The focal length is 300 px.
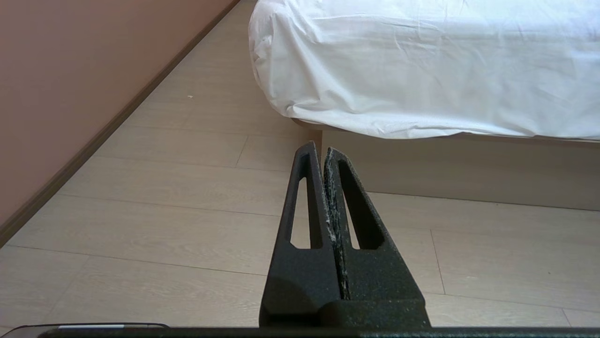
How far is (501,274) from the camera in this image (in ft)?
2.581

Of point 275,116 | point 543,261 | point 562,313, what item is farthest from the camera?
point 275,116

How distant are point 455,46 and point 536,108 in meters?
0.231

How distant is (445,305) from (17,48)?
133.2cm

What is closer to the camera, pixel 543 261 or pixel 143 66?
pixel 543 261

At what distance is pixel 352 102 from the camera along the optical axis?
0.724 m

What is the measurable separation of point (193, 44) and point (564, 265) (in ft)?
6.473

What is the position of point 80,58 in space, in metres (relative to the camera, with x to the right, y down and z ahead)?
(-0.767, -0.393, 1.056)

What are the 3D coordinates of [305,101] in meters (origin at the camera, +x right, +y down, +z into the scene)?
(0.013, -0.167, 0.727)

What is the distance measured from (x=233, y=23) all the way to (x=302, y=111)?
66.92 inches

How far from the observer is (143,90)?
1402mm

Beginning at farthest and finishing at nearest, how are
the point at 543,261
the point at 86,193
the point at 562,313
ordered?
the point at 86,193 > the point at 543,261 > the point at 562,313

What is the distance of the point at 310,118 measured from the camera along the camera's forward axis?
73.0 centimetres

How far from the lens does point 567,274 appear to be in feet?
2.574

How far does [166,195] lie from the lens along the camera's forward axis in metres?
0.982

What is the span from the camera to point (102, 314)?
714 millimetres

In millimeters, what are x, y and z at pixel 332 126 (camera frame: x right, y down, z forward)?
(78, -107, 734)

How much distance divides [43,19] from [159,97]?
0.525 meters

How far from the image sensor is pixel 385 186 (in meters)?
0.966

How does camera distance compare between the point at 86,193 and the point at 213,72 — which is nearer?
the point at 86,193

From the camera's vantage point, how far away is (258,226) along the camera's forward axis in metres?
0.891

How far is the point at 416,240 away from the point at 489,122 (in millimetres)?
367

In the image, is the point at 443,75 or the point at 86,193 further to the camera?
the point at 86,193
